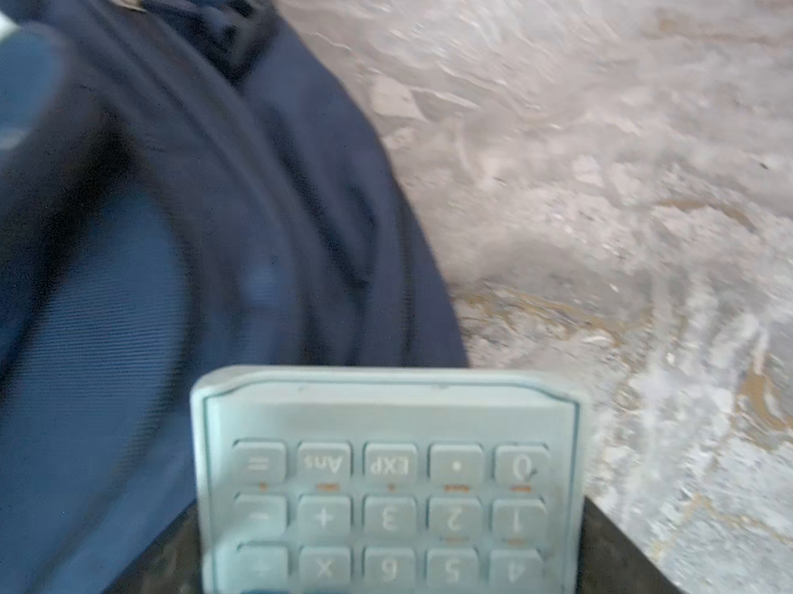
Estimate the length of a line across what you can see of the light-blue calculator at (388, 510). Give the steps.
True size ~ 7.7 cm
Opposite edges: (199, 510), (581, 510)
Size in the image = 581 - 199 = 382 px
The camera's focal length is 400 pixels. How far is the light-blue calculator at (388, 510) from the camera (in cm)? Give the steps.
Depth = focal length * true size / size in the image = 400 * 7.7 / 382 = 8.1 cm
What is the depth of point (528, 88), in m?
0.207
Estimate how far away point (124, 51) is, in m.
0.153
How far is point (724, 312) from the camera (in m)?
0.176
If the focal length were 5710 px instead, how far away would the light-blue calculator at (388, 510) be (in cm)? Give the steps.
Depth = focal length * true size / size in the image = 5710 * 7.7 / 382 = 115.1 cm
